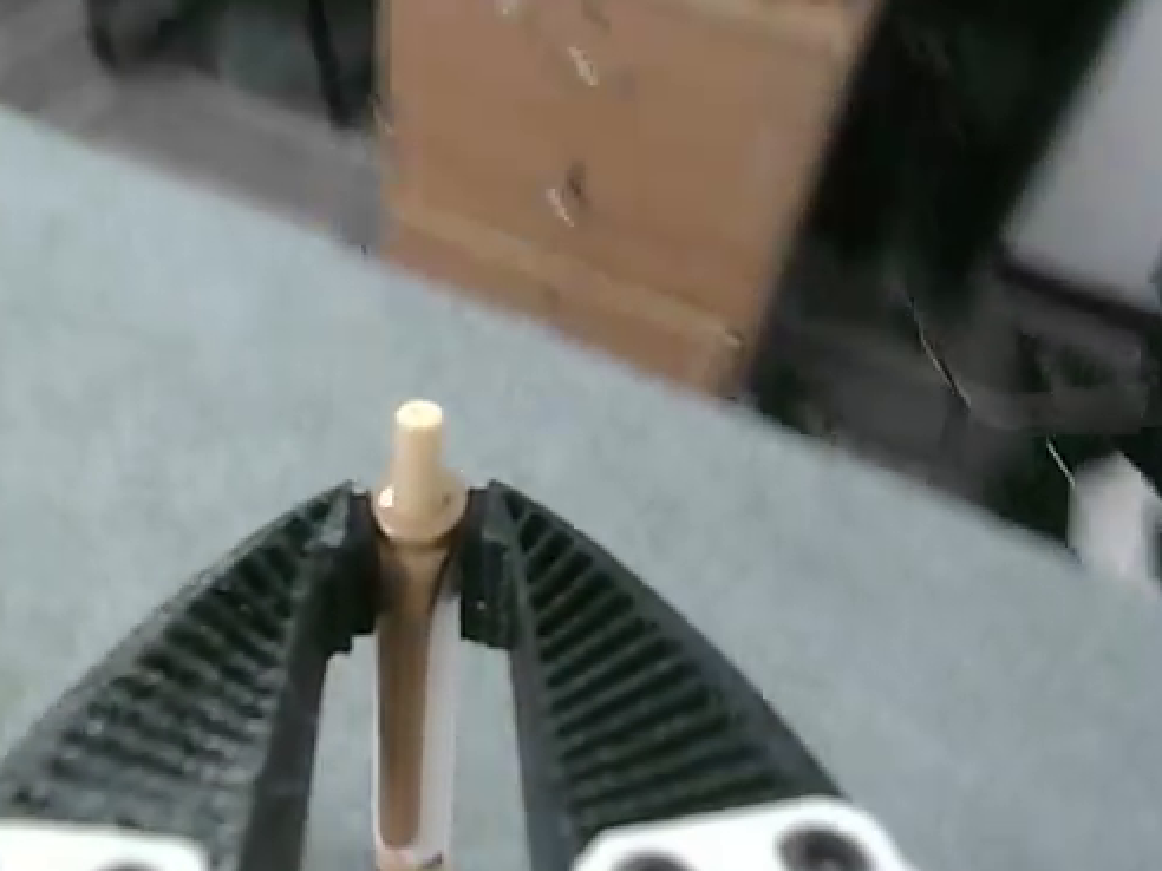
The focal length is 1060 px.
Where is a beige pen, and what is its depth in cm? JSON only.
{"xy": [416, 477], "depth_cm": 12.9}
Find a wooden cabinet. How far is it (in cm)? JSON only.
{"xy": [641, 76], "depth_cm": 121.4}
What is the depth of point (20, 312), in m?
0.528
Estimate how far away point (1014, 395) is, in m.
1.643
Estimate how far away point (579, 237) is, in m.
1.400
